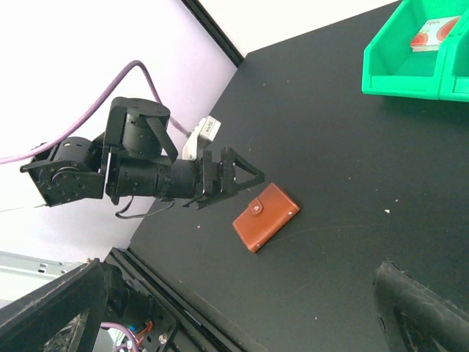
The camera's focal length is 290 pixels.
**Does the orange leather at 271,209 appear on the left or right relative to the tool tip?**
right

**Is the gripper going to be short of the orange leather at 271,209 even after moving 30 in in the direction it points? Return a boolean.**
false

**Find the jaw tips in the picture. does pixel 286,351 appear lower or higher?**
lower

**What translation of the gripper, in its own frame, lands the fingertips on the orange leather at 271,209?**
right: 2.3 in, down: 7.3 in, forward: 13.2 in

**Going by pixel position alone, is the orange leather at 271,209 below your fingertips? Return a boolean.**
false

